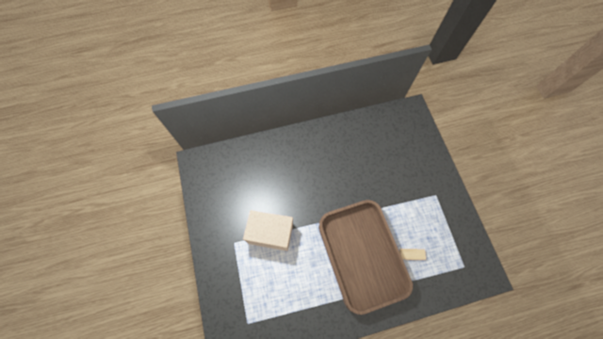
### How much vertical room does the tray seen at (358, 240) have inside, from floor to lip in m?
0.032

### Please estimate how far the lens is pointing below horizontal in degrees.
70

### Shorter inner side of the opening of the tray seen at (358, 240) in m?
0.165

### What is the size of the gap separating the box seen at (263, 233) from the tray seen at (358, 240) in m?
0.072

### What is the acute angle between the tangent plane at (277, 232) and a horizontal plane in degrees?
0

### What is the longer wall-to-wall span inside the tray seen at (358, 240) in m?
0.255

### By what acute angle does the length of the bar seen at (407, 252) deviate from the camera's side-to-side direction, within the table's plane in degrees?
0

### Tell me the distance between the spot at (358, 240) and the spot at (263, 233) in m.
0.267

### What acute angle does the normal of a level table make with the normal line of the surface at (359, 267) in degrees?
0

